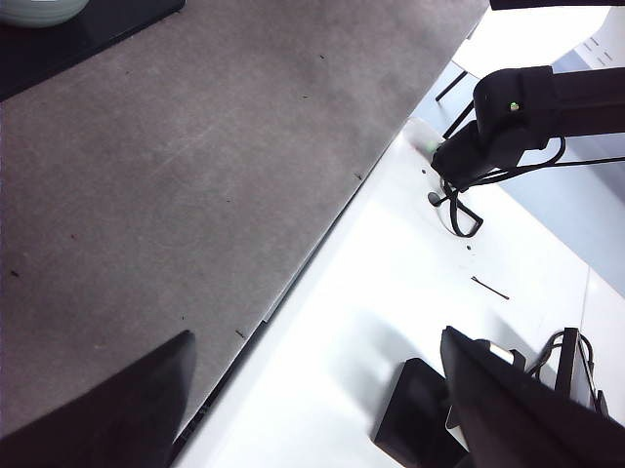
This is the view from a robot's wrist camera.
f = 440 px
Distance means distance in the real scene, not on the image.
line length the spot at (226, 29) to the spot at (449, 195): 31.0 centimeters.
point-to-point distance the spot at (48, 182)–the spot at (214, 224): 12.3 centimeters.
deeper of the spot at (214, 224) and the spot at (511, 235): The spot at (511, 235).
